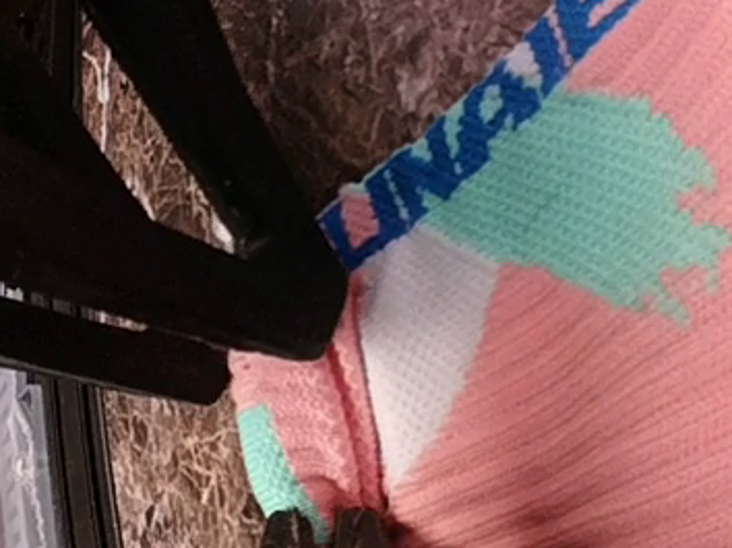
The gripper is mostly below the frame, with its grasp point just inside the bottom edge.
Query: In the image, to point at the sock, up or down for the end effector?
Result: up
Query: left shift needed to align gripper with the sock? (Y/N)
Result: N
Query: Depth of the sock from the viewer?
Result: about 6.5 centimetres
